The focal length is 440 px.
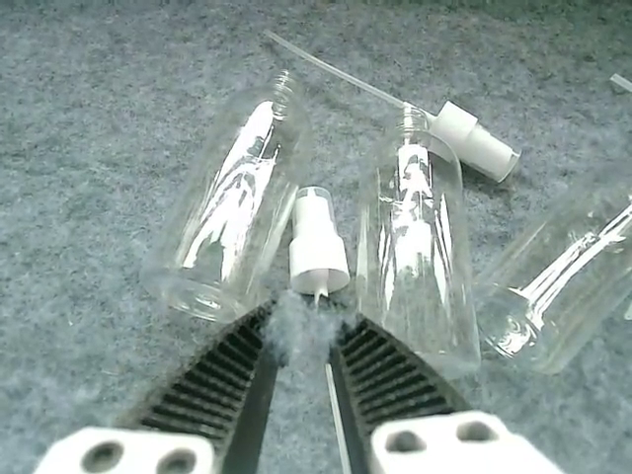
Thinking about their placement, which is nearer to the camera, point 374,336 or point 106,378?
point 374,336

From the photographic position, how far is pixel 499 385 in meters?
0.17

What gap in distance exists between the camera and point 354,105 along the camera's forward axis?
0.23 meters

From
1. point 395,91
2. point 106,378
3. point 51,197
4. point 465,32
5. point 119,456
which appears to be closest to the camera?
point 119,456

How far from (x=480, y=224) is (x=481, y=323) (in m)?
0.05

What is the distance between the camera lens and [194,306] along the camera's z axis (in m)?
0.16

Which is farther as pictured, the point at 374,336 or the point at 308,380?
the point at 308,380

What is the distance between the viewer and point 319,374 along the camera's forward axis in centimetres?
16.6

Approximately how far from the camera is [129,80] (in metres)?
0.23

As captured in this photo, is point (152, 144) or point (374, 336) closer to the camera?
point (374, 336)

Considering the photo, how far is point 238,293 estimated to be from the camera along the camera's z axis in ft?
0.48

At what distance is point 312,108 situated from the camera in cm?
22.5

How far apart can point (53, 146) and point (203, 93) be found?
7.4 cm

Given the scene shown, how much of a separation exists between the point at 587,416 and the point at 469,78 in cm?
17.0

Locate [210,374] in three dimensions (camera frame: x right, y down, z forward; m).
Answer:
(-0.024, 0.031, 0.101)

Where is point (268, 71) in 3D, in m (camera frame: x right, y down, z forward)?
(-0.025, -0.087, 0.235)

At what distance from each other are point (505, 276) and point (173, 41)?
206 millimetres

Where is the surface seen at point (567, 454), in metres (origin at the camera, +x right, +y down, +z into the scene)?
(0.089, 0.077, 0.157)

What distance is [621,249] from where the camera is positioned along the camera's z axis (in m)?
0.20

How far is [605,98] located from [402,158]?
0.14 metres

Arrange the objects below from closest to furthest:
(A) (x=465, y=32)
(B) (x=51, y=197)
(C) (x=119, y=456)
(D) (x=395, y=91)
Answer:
(C) (x=119, y=456), (B) (x=51, y=197), (D) (x=395, y=91), (A) (x=465, y=32)

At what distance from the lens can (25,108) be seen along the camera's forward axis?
0.714 feet

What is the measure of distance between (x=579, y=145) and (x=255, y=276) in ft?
0.58
